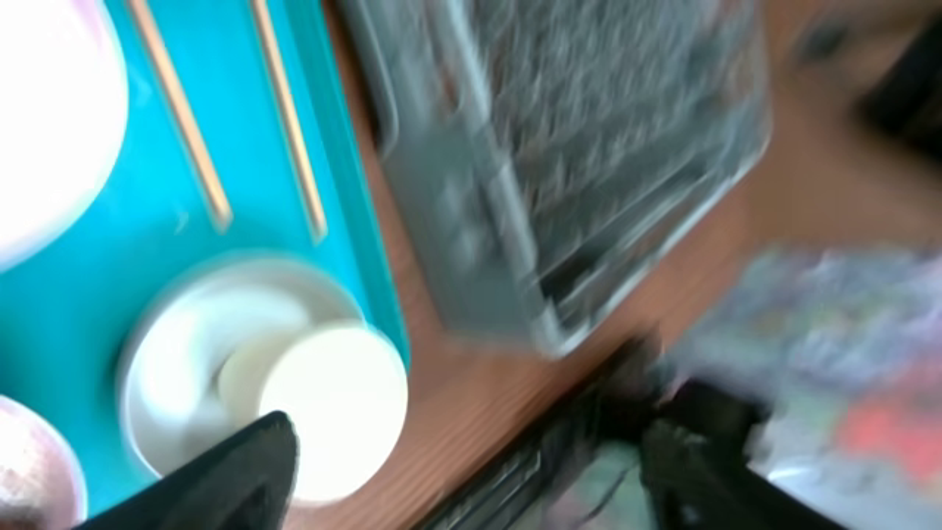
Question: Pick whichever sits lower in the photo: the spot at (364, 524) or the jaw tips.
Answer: The spot at (364, 524)

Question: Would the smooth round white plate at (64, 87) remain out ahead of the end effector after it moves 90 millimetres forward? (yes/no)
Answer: Yes

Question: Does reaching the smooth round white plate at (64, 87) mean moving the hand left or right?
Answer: Left

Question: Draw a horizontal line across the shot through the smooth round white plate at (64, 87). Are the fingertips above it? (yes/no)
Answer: No

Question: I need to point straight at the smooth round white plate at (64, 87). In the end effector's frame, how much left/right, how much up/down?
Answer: 184 millimetres left, 51 millimetres up

